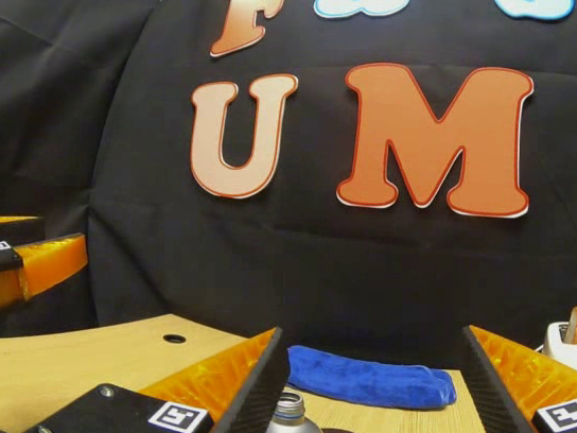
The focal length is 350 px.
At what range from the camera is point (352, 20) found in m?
0.560

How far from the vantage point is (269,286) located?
2.017 feet

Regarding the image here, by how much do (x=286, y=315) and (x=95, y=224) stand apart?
56.3 centimetres

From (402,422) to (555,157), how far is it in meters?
0.479

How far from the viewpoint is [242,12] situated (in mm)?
707

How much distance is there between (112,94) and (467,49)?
3.041 feet

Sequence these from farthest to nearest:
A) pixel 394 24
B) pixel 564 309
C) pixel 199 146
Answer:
pixel 199 146 > pixel 394 24 > pixel 564 309

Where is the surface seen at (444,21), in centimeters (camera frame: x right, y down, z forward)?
(26.4, -40.1, 47.2)

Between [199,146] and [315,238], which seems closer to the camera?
[315,238]

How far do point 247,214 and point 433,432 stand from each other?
1.649ft

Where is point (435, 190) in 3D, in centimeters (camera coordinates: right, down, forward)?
(21.4, -4.2, 46.4)

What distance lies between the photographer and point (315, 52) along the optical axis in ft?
1.924

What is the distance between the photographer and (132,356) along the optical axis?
0.503 metres

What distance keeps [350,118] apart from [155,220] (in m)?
0.498

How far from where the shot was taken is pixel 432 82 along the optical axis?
47.3 cm

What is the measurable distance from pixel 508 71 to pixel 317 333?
60.7cm

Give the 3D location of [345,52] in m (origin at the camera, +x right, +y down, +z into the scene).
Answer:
(0.092, -0.343, 0.556)

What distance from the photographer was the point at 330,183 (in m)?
0.549

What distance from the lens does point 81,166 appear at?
780mm

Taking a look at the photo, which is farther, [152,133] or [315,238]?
[152,133]

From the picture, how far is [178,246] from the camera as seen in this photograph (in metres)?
0.721

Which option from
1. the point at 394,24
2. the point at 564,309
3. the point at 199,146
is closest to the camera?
the point at 564,309
